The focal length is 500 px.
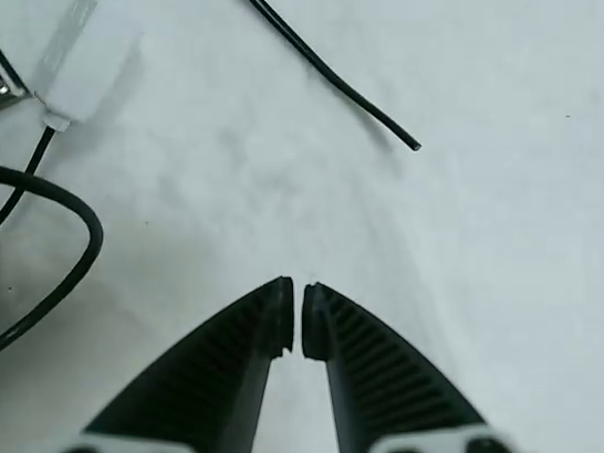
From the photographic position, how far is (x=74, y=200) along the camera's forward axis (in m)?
0.225

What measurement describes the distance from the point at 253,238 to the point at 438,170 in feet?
0.275

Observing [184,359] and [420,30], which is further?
[420,30]

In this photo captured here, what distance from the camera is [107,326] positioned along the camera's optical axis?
8.96 inches

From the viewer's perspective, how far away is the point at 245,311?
12.3 centimetres

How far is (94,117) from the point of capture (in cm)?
22.4

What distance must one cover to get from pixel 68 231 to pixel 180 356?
150 mm

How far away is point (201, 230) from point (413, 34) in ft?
0.402

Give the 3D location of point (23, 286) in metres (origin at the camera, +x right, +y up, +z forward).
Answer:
(-0.126, -0.027, 0.231)

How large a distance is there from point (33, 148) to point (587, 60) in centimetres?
23.9

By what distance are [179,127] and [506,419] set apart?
186mm

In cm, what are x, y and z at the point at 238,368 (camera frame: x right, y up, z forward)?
(-1.3, -2.8, 10.1)

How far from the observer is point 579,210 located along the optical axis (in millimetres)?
204

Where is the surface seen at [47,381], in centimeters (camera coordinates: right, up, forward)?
(-11.5, -7.0, 23.1)

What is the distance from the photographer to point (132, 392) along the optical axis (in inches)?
3.61

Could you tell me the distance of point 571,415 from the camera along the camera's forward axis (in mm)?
206

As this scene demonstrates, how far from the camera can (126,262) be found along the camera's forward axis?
22.6 centimetres

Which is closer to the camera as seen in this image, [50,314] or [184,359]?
[184,359]

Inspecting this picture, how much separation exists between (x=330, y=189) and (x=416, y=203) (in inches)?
1.46

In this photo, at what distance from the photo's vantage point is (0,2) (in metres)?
0.226
